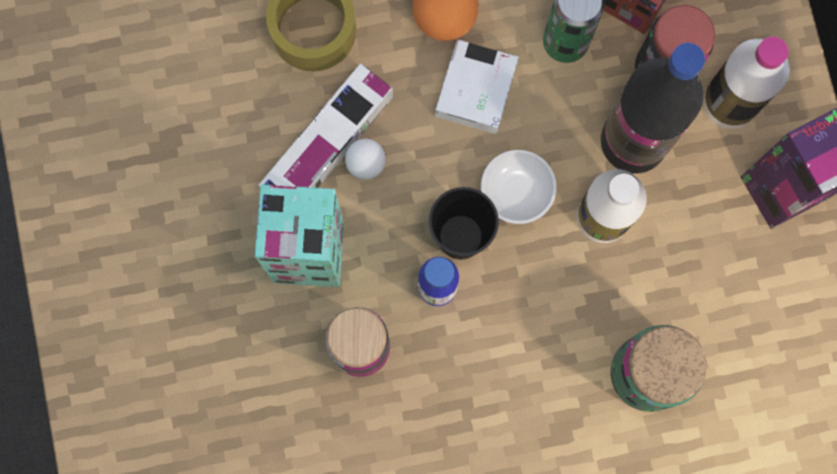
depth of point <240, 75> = 5 feet
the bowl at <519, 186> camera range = 5 feet
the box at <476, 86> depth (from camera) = 5 feet
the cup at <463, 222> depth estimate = 5 feet
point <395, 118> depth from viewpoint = 5 feet
